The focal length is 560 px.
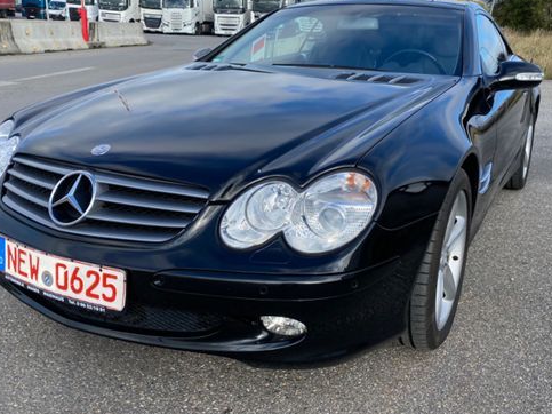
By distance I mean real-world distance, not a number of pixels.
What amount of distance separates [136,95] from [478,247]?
6.79ft

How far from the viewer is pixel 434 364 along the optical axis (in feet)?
6.78

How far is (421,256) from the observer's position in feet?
5.81

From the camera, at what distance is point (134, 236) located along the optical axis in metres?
1.67

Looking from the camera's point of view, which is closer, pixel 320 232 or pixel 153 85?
pixel 320 232

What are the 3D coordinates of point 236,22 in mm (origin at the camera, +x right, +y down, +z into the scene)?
(-2162, -9986, 30275)

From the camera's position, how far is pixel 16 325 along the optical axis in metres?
2.24

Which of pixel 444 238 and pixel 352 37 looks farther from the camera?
pixel 352 37

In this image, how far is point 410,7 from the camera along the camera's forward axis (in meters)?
3.16

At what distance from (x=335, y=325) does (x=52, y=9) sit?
41.0 m

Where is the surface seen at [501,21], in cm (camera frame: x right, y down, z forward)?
(1099, -907, 2718)

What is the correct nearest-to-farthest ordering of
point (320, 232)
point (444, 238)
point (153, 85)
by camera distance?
point (320, 232)
point (444, 238)
point (153, 85)

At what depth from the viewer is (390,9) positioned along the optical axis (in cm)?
314

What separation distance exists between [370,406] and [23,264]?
1.21 m

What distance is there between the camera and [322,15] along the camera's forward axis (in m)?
3.27

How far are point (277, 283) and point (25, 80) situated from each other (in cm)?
931

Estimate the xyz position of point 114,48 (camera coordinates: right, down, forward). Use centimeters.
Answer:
(-532, -523, 1856)

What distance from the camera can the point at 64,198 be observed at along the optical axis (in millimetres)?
1778

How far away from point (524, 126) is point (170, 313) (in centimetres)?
315

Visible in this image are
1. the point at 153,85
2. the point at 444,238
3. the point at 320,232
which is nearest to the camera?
the point at 320,232

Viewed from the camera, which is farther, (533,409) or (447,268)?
(447,268)

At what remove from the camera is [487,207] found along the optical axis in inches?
114

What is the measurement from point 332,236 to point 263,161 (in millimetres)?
319
